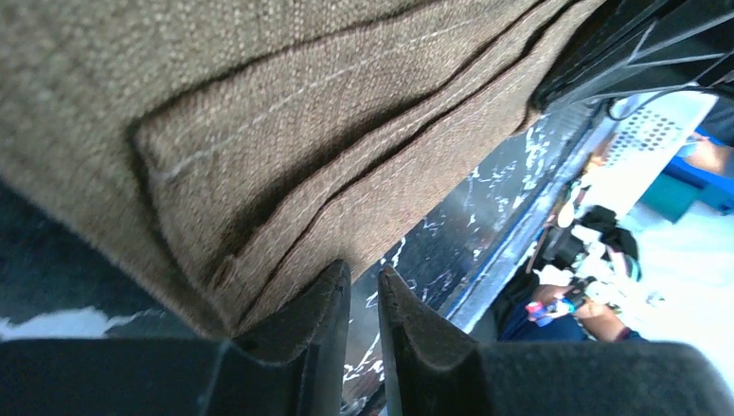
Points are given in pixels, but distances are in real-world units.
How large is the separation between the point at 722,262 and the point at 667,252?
269mm

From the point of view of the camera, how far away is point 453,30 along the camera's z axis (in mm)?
105

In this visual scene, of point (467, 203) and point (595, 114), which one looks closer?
point (467, 203)

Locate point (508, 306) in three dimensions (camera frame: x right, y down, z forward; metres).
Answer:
(0.398, 0.278, 1.145)

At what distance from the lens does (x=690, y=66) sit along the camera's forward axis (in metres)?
0.202

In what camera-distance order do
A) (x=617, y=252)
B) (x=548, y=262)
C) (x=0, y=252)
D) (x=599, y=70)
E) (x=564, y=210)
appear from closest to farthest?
(x=0, y=252) < (x=599, y=70) < (x=564, y=210) < (x=548, y=262) < (x=617, y=252)

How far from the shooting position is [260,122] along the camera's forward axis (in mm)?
74

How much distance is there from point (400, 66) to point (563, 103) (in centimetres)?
13.8

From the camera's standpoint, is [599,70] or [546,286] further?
[546,286]

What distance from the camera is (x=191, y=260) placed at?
0.080 m

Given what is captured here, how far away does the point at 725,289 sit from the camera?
2.234 metres

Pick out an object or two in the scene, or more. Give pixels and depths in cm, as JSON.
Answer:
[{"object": "napkin", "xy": [304, 110], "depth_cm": 8.2}]

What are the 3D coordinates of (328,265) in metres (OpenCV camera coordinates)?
(-0.012, 0.019, 0.132)

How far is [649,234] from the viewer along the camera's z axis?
243.6cm

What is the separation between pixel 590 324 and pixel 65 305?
4.345 feet

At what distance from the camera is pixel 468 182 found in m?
0.225

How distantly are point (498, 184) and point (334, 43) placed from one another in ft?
0.766

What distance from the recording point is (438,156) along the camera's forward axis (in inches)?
5.60
